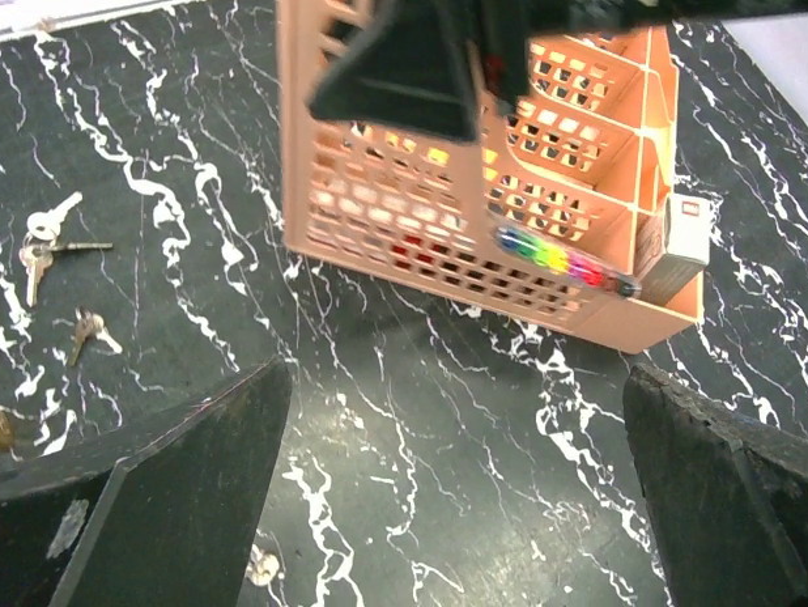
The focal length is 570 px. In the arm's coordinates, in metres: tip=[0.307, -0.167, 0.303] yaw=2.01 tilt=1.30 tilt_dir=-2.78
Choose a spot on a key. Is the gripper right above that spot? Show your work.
Key: pixel (37, 259)
Going straight down, the gripper lands at: (342, 478)
Gap right in the image ≈ -0.227 m
Gap up in the image ≈ 0.140 m
Image right, in the arm's axes = (cos(yaw), sin(yaw)) = (cos(2.01), sin(2.01)) = (-0.425, 0.905)
Image up, in the arm's axes = (-sin(yaw), cos(yaw)) = (-0.905, -0.425)
Move = gap right × image right + gap up × image up = -0.227 × (-0.425, 0.905) + 0.140 × (-0.905, -0.425) = (-0.030, -0.265) m
Target = tip + move = (0.307, -0.167) + (-0.030, -0.265) = (0.277, -0.432) m
Distance to move = √((-0.030)² + (-0.265)²) = 0.267 m
Lined up (within 0.02 m)? 0.267 ≥ 0.02, so no
